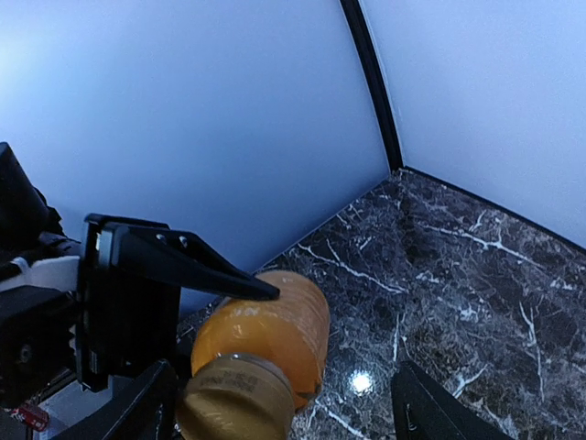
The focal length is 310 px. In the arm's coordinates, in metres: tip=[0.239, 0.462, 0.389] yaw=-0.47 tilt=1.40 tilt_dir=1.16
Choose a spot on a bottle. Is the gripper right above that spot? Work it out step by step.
Bottle: at (243, 370)
Going straight down, the gripper lands at: (301, 397)
Gap right in the picture ≈ -0.017 m
Gap up in the picture ≈ 0.006 m
Picture right, in the arm's axes = (cos(yaw), sin(yaw)) = (cos(-0.47), sin(-0.47)) = (0.892, -0.453)
Picture up, in the arm's axes = (-sin(yaw), cos(yaw)) = (0.453, 0.892)
Move = gap right × picture right + gap up × picture up = -0.017 × (0.892, -0.453) + 0.006 × (0.453, 0.892) = (-0.012, 0.013) m
Target = tip + move = (0.239, 0.462) + (-0.012, 0.013) = (0.227, 0.475) m
Distance to move = √((-0.012)² + 0.013²) = 0.018 m
Lined up (within 0.02 m)? 0.018 < 0.02, so yes
